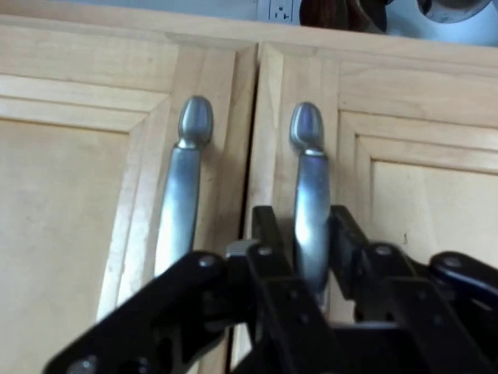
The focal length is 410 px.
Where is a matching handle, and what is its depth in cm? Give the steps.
Position in the image: (179, 207)
Endpoints: (166, 184), (198, 189)
Apparent size = √((198 − 166)² + (189 − 184)²) = 32 px
Actual size ≈ 1.3 cm
Depth = focal length × actual size / apparent size = 410 × 1.3 / 32 = 16.7 cm
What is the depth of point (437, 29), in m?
0.599
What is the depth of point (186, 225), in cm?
15.5
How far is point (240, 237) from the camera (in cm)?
18.5
